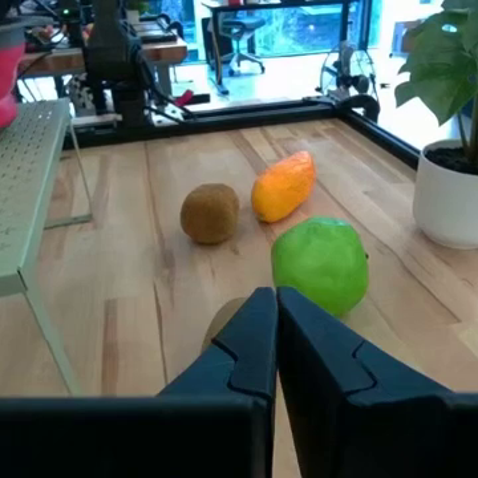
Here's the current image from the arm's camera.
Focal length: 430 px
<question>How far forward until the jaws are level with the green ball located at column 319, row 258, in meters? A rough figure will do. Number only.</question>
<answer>0.19</answer>
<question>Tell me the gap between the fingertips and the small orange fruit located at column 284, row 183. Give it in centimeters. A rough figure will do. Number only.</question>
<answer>37</answer>
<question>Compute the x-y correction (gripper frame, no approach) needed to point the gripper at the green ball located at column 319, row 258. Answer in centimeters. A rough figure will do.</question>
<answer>5 to the right, 7 down</answer>
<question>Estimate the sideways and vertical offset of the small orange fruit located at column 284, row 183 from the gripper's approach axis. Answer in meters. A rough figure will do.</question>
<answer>0.04 to the right, 0.06 down</answer>
